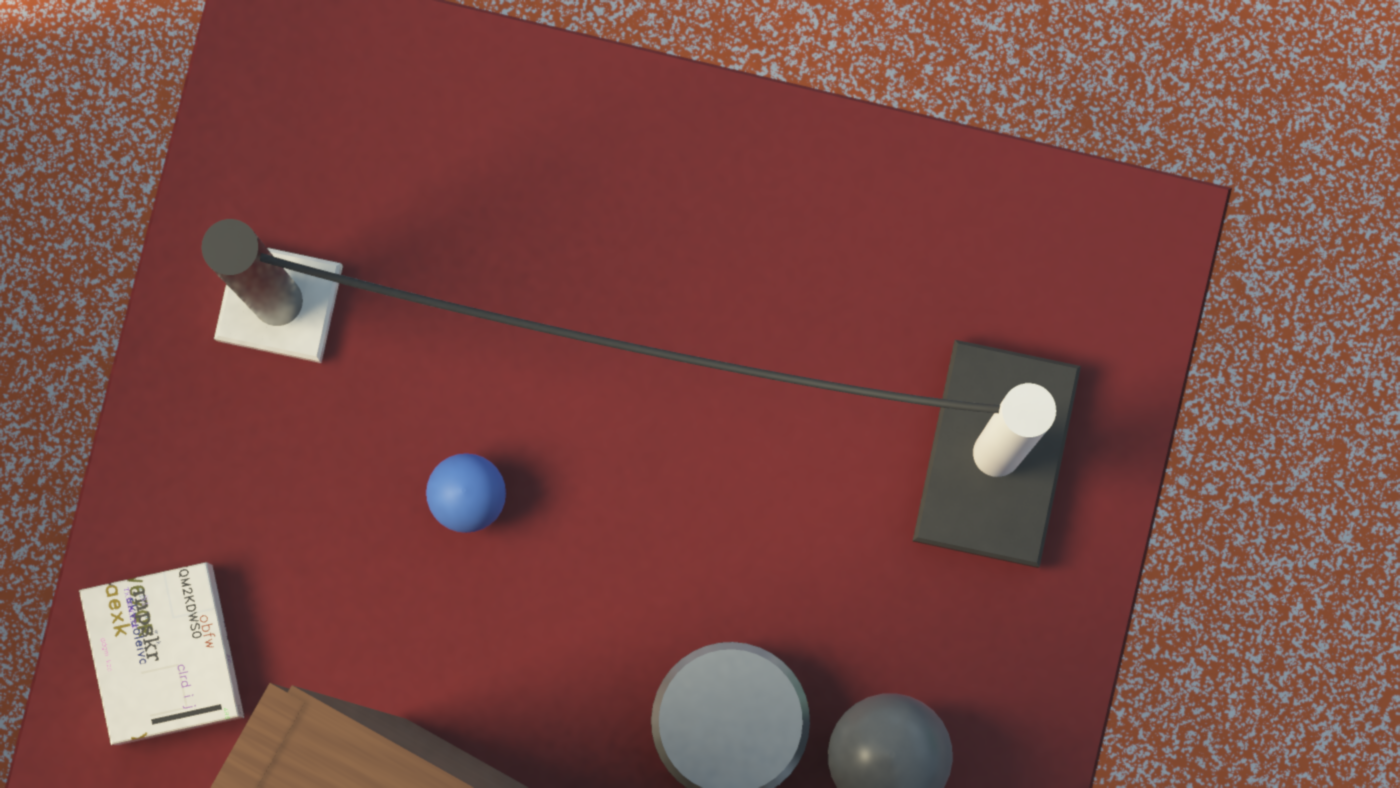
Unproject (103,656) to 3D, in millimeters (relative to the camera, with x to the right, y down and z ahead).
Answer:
(-321, 141, 2431)

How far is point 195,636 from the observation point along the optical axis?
2.43m

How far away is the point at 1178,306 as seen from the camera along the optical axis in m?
2.47

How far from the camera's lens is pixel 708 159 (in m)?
2.48

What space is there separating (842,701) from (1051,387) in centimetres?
20.5

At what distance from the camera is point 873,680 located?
245.5cm

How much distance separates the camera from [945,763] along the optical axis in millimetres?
2401

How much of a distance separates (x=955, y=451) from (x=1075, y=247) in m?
0.13

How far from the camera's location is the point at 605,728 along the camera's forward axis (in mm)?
2453

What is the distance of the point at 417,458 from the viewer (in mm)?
2468

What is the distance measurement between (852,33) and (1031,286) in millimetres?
880

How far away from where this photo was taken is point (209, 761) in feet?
8.05

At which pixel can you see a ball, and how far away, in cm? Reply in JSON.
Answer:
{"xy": [466, 493], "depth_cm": 242.3}

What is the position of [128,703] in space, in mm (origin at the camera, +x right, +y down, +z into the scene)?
(-307, 166, 2428)

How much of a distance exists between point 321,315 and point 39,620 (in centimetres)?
90.0

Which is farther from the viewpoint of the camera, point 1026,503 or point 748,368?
point 1026,503

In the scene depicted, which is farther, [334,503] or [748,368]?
[334,503]

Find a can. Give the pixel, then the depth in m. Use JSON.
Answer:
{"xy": [730, 718], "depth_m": 2.418}

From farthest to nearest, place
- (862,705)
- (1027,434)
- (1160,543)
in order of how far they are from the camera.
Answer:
(1160,543), (862,705), (1027,434)
